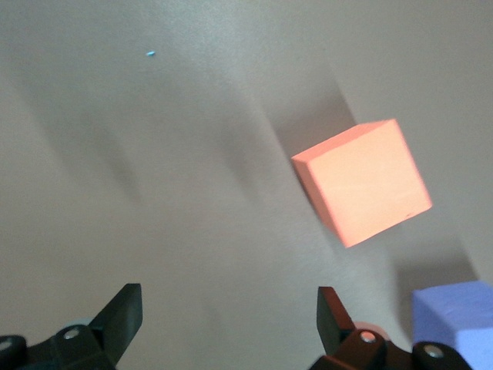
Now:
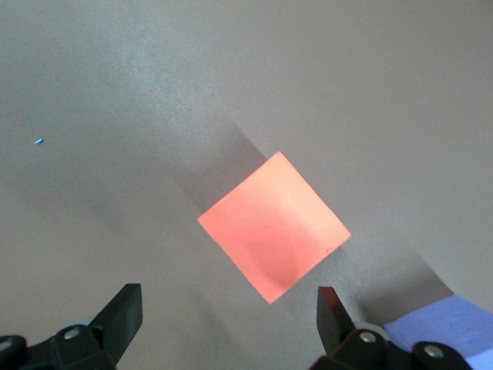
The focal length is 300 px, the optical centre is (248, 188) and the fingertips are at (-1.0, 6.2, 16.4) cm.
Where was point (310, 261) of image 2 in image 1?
[389, 221]
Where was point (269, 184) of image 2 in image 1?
[377, 145]
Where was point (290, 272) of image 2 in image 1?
[370, 226]
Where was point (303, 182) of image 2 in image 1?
[407, 151]
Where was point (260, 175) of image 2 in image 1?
[371, 135]
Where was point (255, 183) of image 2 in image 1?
[364, 141]
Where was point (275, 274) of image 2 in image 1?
[358, 224]
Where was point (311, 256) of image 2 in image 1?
[392, 217]
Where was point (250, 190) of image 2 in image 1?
[359, 147]
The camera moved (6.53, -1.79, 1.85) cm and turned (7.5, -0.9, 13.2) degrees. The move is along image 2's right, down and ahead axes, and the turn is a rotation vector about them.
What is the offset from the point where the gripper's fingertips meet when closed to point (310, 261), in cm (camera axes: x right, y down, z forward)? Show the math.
Same point in image 1: (389, 221)
Lens distortion: small
With the camera's turn undone = (389, 221) rotated by (-7.5, 0.9, -13.2) degrees = (406, 227)
Disparity in x = 406 - 310 = 96 px
Pixels from centre = 406 - 248 = 158 px
Depth = (focal length * move right - pixels from centre * move ahead) / disparity = (300 * 6.53 - 158 * 1.85) / 96 = (1959 - 292.3) / 96 = 1666.7 / 96 = 17.4 cm
Right of the camera = (x - centre x) * depth / focal length = (310 - 248) * 17.4 / 300 = 3.6 cm
Down from the camera = (y - centre y) * depth / focal length = (261 - 188) * 17.4 / 300 = 4.2 cm
From the fingertips = (right, down, depth) - fingertips = (3.6, 4.2, 17.4) - (-1.0, 6.2, 16.4) = (4.6, -2.0, 1.0) cm
If I closed now, would that point be between the fingertips? maybe
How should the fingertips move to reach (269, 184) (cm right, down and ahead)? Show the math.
Same point in image 1: (377, 145)
Lens distortion: small
With the camera's turn undone = (377, 145) rotated by (-7.5, 0.9, -13.2) degrees = (372, 156)
Disparity in x = 372 - 269 = 103 px
Pixels from centre = 372 - 248 = 124 px
Depth = (focal length * move right - pixels from centre * move ahead) / disparity = (300 * 6.53 - 124 * 1.85) / 103 = (1959 - 229.4) / 103 = 1729.6 / 103 = 16.8 cm
Right of the camera = (x - centre x) * depth / focal length = (269 - 248) * 16.8 / 300 = 1.2 cm
Down from the camera = (y - centre y) * depth / focal length = (184 - 188) * 16.8 / 300 = -0.2 cm
From the fingertips = (right, down, depth) - fingertips = (1.2, -0.2, 16.8) - (-1.0, 6.2, 16.4) = (2.2, -6.4, 0.4) cm
If I closed now, would that point be between the fingertips? no
